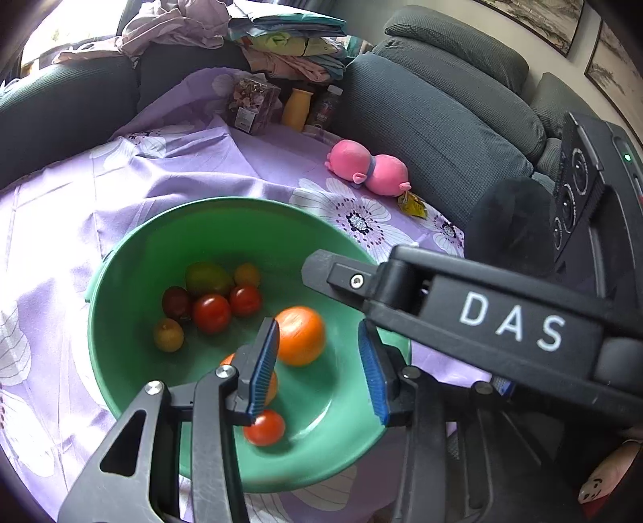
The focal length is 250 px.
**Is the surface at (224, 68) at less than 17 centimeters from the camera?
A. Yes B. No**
B

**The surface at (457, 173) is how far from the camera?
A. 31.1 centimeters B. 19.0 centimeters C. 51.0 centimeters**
C

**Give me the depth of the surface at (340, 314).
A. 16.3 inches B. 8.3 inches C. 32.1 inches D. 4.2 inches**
B

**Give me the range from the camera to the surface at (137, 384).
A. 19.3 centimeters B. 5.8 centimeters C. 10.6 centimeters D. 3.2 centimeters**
C

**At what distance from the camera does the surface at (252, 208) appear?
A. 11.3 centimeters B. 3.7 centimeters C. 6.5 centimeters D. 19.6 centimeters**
D

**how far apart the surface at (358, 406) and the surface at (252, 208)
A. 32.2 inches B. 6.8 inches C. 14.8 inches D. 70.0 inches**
B

